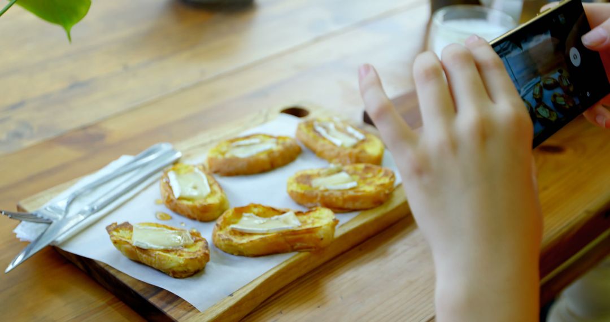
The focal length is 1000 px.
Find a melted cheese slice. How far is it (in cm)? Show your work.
Location: (266, 223)
Endpoints: (229, 226), (300, 221)
Size in the image = √((300 − 229)² + (226 − 221)²) = 71 px
Actual size ≈ 5.8 cm
Depth = focal length × actual size / size in the image = 1000 × 5.8 / 71 = 81.7 cm
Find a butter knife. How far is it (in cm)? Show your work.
Location: (92, 208)
Endpoints: (4, 270), (177, 151)
Size in the image = √((177 − 4)² + (270 − 151)²) = 210 px
Actual size ≈ 17.5 cm
Depth = focal length × actual size / size in the image = 1000 × 17.5 / 210 = 83.3 cm
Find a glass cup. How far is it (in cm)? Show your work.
Location: (466, 25)
Endpoints: (430, 31), (513, 19)
Size in the image = √((513 − 430)² + (31 − 19)²) = 84 px
Actual size ≈ 9.3 cm
Depth = focal length × actual size / size in the image = 1000 × 9.3 / 84 = 110.7 cm
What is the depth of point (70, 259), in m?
0.80
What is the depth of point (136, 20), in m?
1.25
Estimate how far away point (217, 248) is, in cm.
80.3
